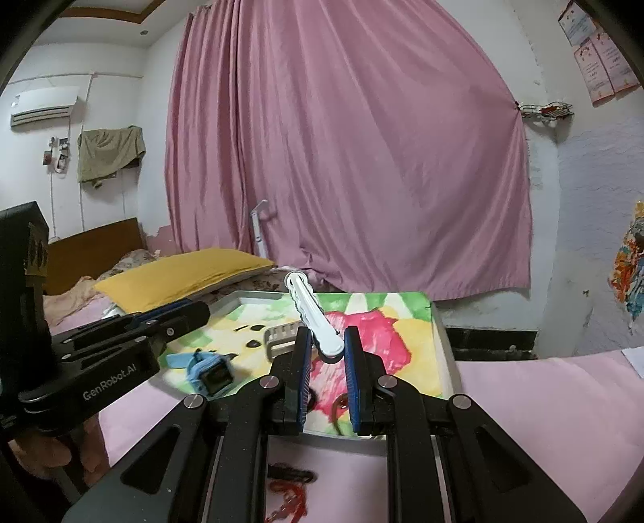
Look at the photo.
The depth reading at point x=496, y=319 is 116.5 centimetres.
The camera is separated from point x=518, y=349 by 113.9 centimetres.
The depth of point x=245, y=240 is 152.5 centimetres.
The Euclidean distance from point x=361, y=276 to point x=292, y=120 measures 97.3 centimetres.
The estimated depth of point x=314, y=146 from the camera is 122.7 centimetres.
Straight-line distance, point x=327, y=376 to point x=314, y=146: 125.5 centimetres.
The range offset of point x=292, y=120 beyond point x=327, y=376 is 93.6 centimetres.
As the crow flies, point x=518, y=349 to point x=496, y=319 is 30.2 centimetres.
